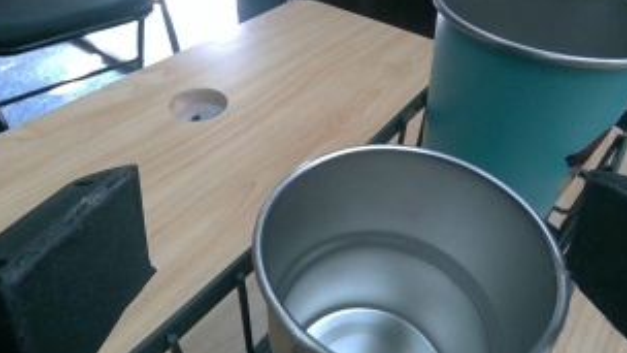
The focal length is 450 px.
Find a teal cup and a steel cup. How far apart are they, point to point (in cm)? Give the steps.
Teal cup: at (541, 93), depth ≈ 14.1 cm
Steel cup: at (409, 281), depth ≈ 17.2 cm
Offset in the image plane ≈ 7.6 cm
Depth offset = 17.2 − 14.1 = 3.1 cm
Straight-line distance = √(offset in the image plane² + depth offset²) = √(7.6² + 3.1²) = 8.2 cm
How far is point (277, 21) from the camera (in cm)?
51.3
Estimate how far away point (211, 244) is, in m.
0.273
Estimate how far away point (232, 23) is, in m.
1.885
